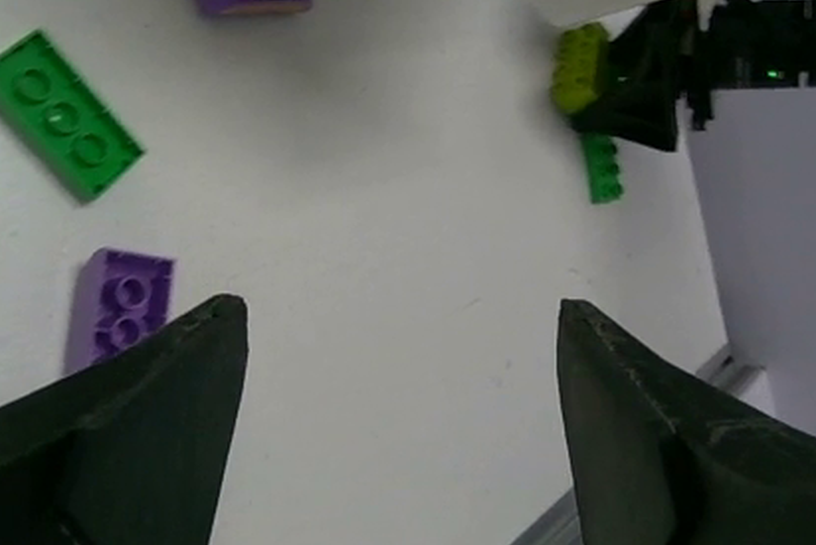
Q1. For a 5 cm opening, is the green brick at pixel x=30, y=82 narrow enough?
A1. Yes.

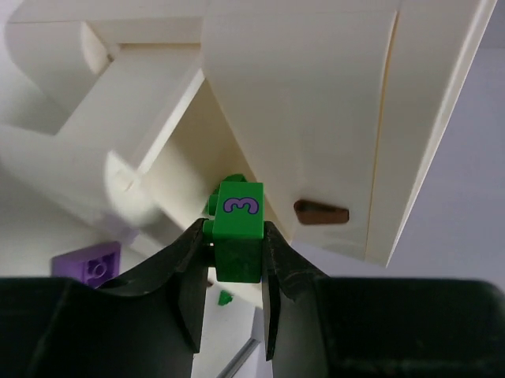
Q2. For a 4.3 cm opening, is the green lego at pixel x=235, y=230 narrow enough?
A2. Yes.

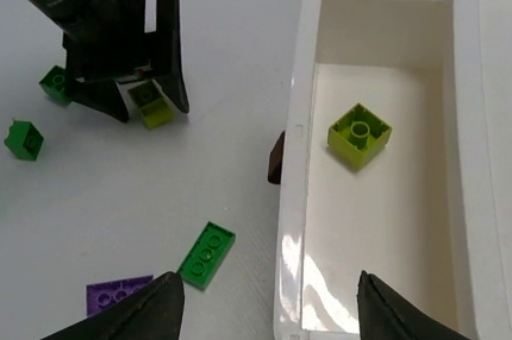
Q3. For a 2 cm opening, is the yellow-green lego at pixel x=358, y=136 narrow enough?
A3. No.

